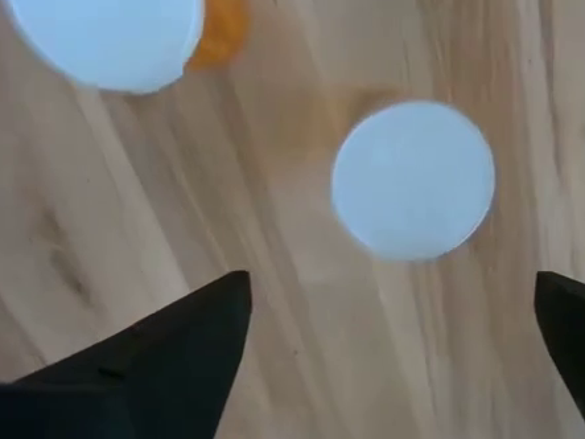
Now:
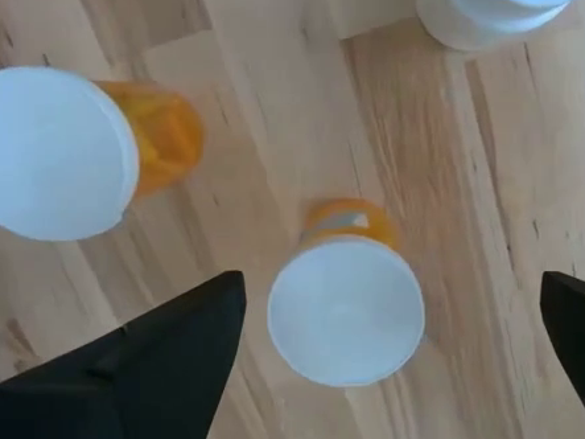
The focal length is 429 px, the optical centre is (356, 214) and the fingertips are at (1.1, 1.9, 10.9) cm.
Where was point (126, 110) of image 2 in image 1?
out of view
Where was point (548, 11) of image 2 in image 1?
out of view
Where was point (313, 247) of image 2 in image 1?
[378, 111]
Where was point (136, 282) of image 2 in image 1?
[174, 173]
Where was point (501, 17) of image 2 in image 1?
out of view
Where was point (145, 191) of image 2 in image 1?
[195, 63]
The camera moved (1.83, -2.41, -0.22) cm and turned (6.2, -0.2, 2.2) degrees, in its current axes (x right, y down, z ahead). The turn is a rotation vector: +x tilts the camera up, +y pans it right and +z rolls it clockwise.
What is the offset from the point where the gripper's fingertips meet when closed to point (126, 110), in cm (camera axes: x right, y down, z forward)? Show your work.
In image 1: out of view, so can't triangulate
Depth by eye ≈ 12.1 cm
Right of the camera = (x - centre x) · depth / focal length = (126 - 356) · 12.1 / 429 = -6.5 cm
Down from the camera = (y - centre y) · depth / focal length = (110 - 214) · 12.1 / 429 = -2.9 cm
From the fingertips = (right, down, depth) - fingertips = (-6.5, -2.9, 12.1) - (1.1, 1.9, 10.9) = (-7.6, -4.8, 1.2) cm
Between the fingers? no
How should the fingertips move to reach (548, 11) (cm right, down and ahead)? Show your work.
In image 1: out of view, so can't triangulate
Depth by eye ≈ 10.1 cm
Right of the camera = (x - centre x) · depth / focal length = (548 - 356) · 10.1 / 429 = 4.5 cm
Down from the camera = (y - centre y) · depth / focal length = (11 - 214) · 10.1 / 429 = -4.8 cm
From the fingertips = (right, down, depth) - fingertips = (4.5, -4.8, 10.1) - (1.1, 1.9, 10.9) = (3.4, -6.7, -0.8) cm
Between the fingers? no
